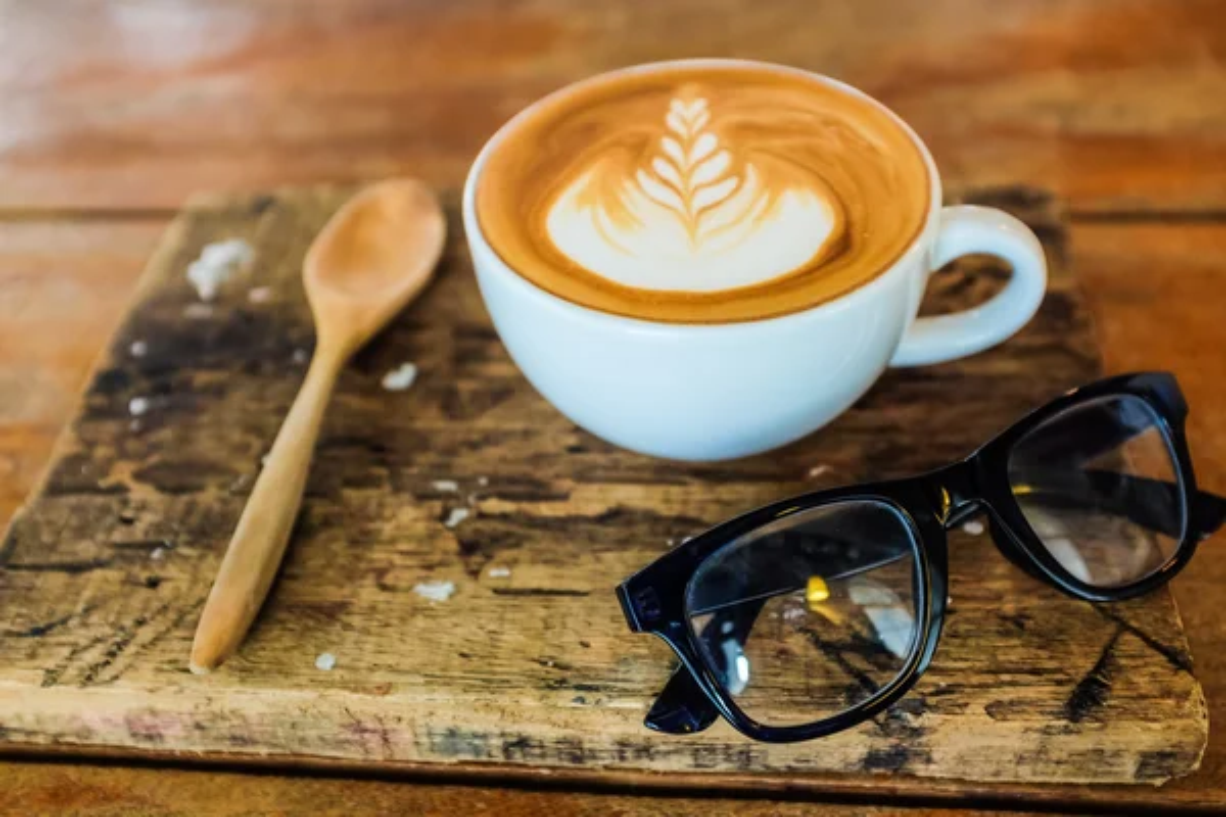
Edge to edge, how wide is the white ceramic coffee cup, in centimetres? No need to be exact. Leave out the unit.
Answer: 11
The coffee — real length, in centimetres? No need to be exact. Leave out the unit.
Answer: 10
